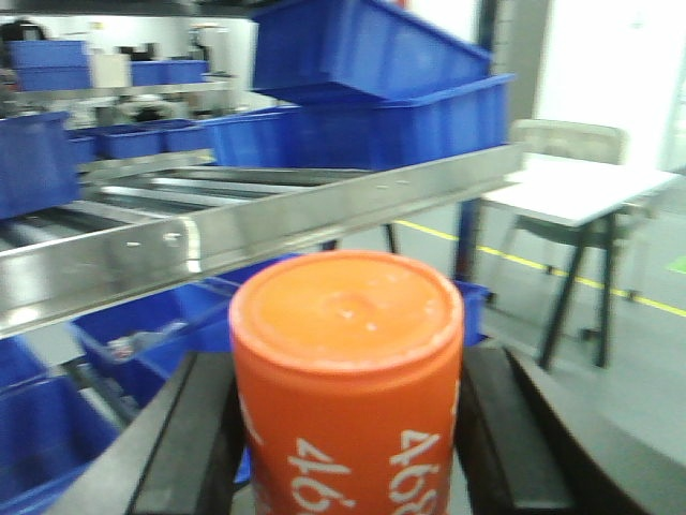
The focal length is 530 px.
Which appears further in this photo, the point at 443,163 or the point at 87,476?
the point at 443,163

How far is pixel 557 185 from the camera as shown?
2.338m

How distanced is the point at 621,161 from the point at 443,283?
3.033 meters

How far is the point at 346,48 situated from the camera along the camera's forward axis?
98.3 centimetres

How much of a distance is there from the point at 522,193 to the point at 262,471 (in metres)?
2.243

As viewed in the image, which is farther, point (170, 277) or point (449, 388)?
point (170, 277)

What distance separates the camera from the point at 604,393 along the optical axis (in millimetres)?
2688

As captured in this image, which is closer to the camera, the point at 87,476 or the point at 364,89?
the point at 87,476

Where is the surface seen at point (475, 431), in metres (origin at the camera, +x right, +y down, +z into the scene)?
(0.023, 0.033, 0.093)

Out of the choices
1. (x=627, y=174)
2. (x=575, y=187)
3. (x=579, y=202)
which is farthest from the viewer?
(x=627, y=174)

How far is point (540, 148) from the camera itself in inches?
120.98

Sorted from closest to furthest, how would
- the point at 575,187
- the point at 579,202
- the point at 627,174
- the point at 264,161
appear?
the point at 264,161 → the point at 579,202 → the point at 575,187 → the point at 627,174

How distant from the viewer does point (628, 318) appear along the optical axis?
3400 millimetres

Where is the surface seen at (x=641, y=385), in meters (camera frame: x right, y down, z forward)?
(1.521, 0.743, 2.738)

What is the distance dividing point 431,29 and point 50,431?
162.5cm

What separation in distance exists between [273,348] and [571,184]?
8.218 ft

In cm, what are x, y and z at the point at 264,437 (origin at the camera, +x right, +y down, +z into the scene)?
(-1.3, 3.3, 9.1)

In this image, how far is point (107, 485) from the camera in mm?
76

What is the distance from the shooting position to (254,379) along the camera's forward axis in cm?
8.6

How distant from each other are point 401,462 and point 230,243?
2.460ft

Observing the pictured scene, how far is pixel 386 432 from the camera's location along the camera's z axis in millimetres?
84

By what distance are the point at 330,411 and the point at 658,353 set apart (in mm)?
3475

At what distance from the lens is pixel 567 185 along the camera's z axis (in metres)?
2.336
